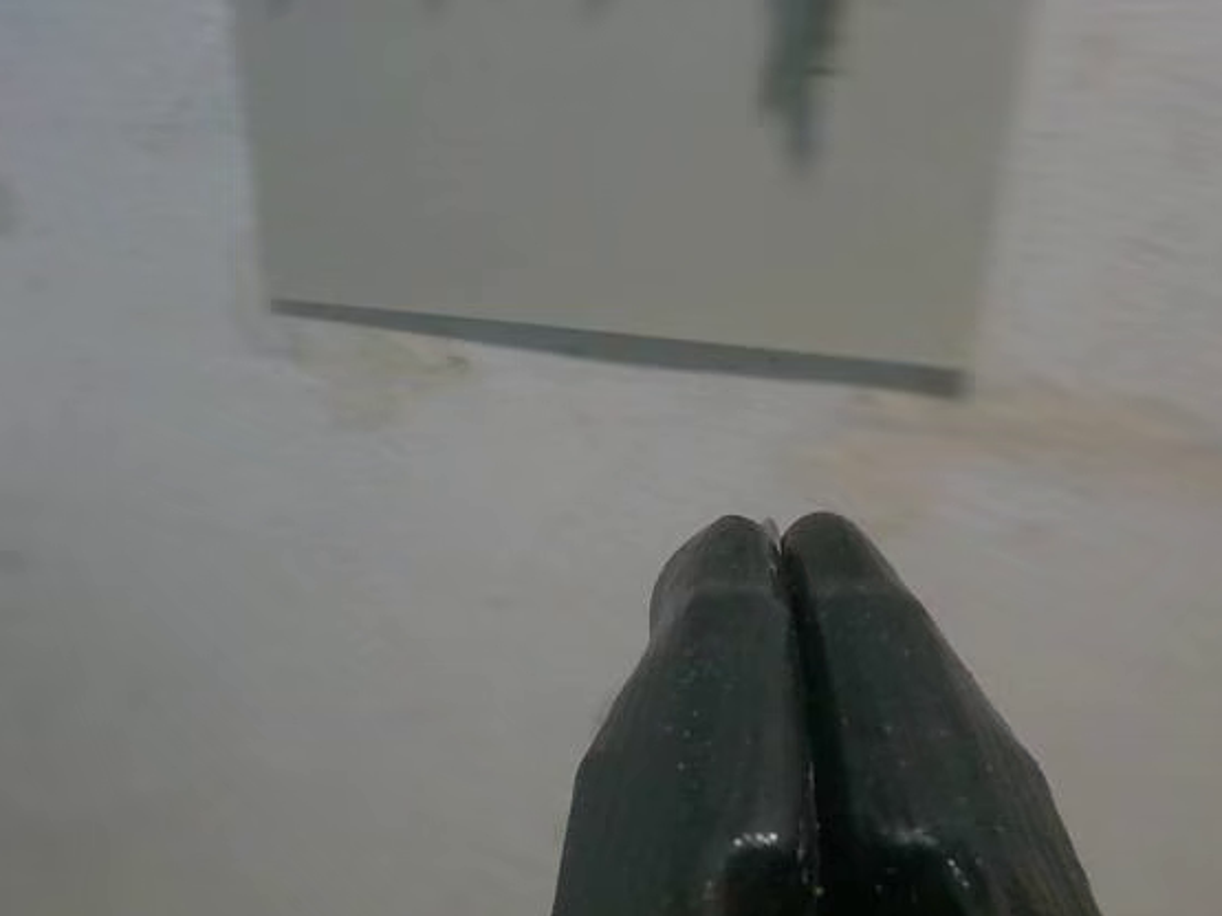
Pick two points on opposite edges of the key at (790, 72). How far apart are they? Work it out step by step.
Real span ≈ 2.2 cm
Endpoints: (762, 70), (828, 76)
Span in pixels = √((828 - 762)² + (76 - 70)²) = 66 px
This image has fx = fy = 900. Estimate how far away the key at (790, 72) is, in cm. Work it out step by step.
Depth = focal length · real span / span in pixels = 900 · 2.2 / 66 = 30.0 cm
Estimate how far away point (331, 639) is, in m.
0.45
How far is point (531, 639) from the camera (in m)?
0.42
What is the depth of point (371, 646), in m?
0.45
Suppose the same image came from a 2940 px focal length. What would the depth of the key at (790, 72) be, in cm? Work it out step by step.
Depth = focal length · real span / span in pixels = 2940 · 2.2 / 66 = 98.0 cm
